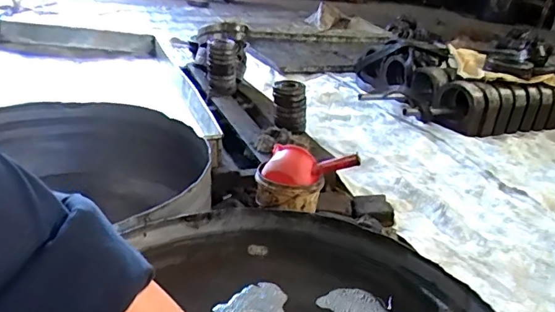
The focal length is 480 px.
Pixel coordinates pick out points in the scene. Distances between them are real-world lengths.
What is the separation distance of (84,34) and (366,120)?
1.526 m

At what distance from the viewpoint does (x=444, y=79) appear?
219.6 centimetres

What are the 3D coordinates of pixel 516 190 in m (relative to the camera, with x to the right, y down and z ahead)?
(0.862, 0.123, 1.666)

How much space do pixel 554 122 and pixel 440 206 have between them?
41.41 inches

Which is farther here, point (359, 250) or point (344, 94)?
point (344, 94)

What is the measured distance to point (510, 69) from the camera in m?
2.122

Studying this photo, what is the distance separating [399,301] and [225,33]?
1721 millimetres

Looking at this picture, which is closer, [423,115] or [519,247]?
[519,247]

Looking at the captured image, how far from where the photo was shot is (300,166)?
4.028ft

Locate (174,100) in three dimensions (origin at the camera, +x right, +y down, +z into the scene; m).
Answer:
(-0.483, -0.262, 2.287)

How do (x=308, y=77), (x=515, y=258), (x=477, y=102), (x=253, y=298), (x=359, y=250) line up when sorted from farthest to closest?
(x=308, y=77) → (x=477, y=102) → (x=515, y=258) → (x=359, y=250) → (x=253, y=298)

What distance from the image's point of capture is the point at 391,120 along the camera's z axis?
2227mm

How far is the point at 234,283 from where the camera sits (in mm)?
722

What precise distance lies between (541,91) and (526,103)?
0.105 metres

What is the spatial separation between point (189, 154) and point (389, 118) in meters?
1.398

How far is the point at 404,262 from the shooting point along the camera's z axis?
0.697 m

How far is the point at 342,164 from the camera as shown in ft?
4.036

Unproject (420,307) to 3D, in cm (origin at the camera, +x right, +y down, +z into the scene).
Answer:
(21.0, 22.3, 68.7)

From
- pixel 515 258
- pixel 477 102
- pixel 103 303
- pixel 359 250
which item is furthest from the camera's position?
pixel 477 102

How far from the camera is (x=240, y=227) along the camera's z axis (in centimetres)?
78.2

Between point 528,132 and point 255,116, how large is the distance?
1.283 metres

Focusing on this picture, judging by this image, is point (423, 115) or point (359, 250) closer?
point (359, 250)

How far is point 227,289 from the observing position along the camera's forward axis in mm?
718
